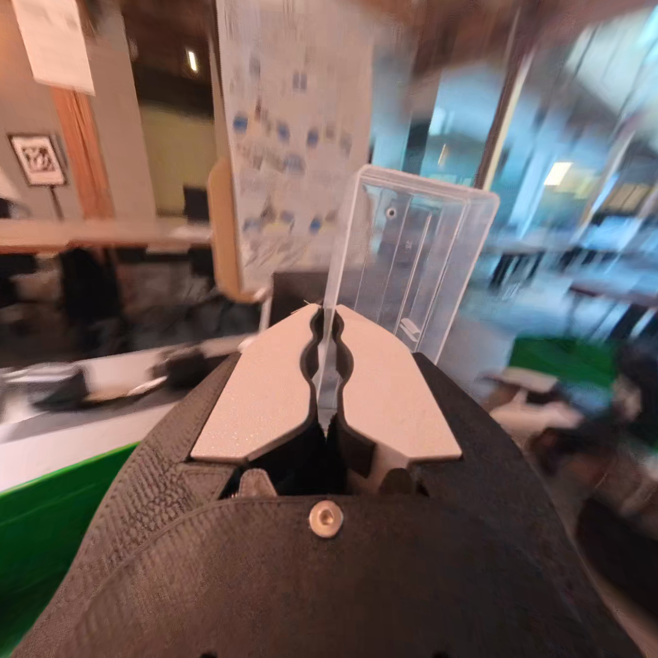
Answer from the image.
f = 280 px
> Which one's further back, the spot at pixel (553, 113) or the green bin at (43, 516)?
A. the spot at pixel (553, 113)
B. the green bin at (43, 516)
A
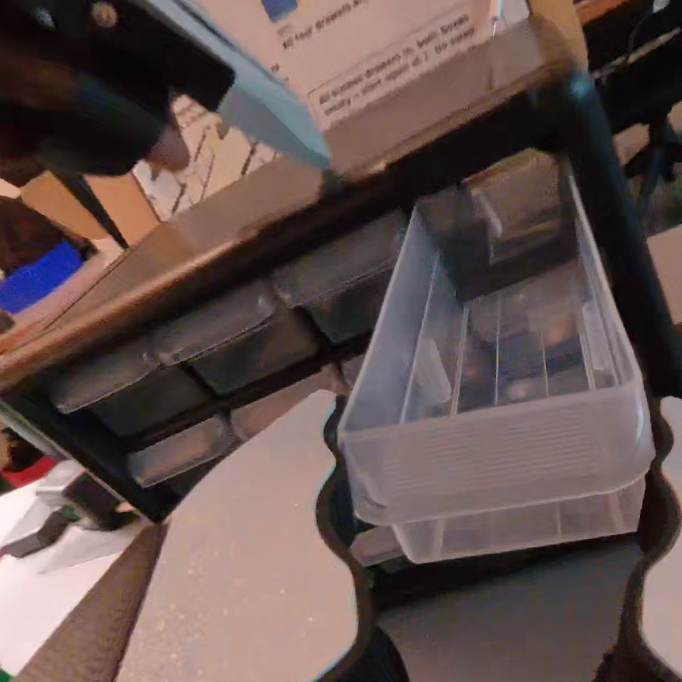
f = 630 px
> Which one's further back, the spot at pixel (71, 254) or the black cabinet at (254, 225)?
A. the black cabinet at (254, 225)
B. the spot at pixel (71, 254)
B
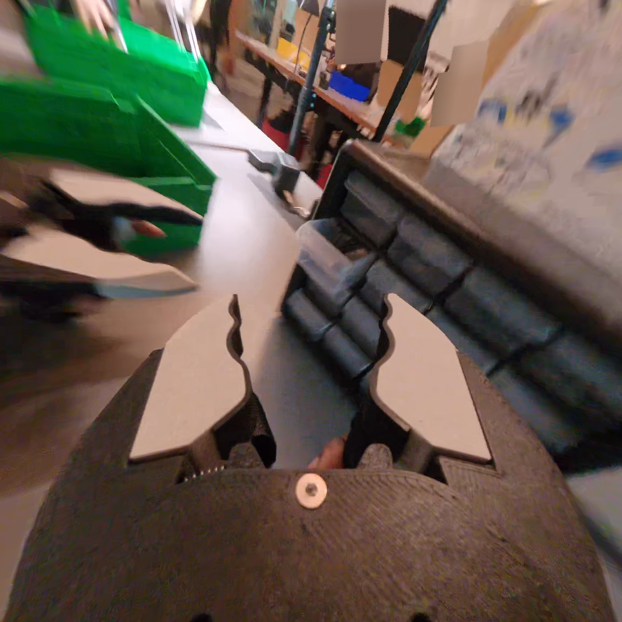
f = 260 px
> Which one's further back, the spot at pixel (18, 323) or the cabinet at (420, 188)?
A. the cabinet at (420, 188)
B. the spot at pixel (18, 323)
B
